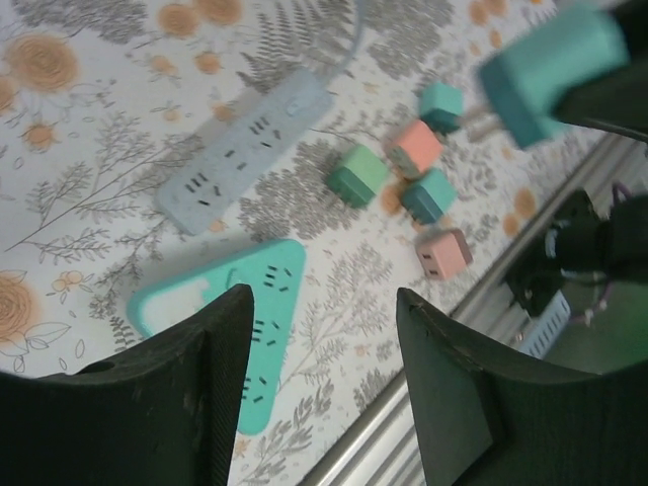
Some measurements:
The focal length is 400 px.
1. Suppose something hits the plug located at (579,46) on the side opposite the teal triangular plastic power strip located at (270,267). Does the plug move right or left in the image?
left
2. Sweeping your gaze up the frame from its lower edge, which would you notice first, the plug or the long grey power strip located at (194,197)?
the long grey power strip
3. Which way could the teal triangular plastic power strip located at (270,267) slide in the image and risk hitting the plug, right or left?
right
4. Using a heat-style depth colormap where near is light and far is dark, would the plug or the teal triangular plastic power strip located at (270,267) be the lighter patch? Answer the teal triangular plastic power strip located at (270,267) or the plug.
the plug
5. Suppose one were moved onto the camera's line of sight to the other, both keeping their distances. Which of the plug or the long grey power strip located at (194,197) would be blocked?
the long grey power strip
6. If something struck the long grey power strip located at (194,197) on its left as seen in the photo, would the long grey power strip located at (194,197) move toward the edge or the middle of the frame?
the middle
